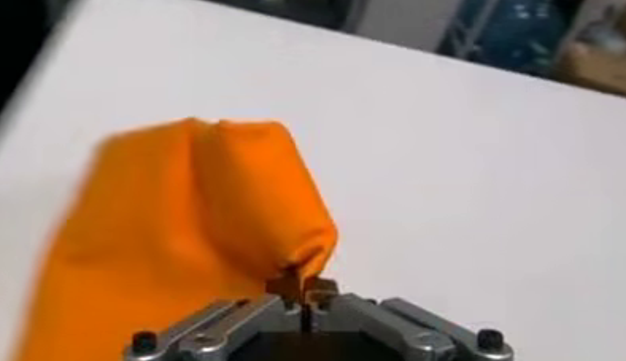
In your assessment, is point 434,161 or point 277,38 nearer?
point 434,161

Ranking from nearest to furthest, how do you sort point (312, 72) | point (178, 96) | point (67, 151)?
point (67, 151), point (178, 96), point (312, 72)

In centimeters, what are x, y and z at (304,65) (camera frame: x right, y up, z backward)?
(-1.1, 12.7, -57.6)

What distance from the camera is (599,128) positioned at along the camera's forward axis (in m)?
0.630

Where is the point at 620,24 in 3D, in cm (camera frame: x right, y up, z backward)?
(120.0, 61.1, -210.0)

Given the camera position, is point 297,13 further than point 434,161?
Yes

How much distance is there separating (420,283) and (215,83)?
276mm

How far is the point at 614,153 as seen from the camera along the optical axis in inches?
23.78

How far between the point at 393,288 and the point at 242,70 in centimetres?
27.4

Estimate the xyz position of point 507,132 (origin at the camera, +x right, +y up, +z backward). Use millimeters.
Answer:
(211, 52, -585)

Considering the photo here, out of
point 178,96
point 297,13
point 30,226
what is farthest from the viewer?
point 297,13

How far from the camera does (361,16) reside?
1.771 meters

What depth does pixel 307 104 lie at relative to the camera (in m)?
0.537

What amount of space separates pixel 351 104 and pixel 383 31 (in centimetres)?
131.6

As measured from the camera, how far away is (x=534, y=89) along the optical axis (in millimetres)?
651

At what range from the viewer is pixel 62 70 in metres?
0.485

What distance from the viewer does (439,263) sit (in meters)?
0.449

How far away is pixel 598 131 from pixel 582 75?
1.311 metres

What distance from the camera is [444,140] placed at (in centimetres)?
55.0

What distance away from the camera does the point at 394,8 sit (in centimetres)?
172.3

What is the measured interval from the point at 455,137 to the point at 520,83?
0.158 metres

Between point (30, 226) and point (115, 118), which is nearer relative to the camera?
point (30, 226)
